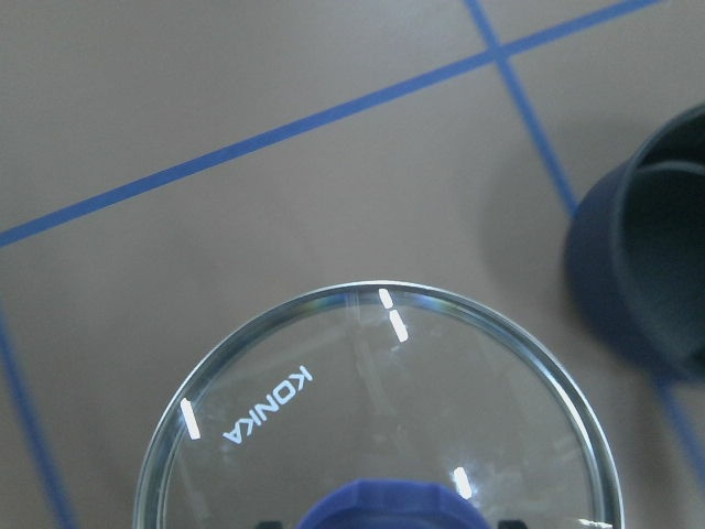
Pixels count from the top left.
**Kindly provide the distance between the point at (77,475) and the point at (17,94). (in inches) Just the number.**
10.7

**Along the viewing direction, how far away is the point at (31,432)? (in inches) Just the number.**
13.3

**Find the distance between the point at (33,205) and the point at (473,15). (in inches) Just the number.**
13.5

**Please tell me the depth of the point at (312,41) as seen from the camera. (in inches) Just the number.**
14.7

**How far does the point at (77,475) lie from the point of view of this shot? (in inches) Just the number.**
13.1

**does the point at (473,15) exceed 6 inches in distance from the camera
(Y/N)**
Y

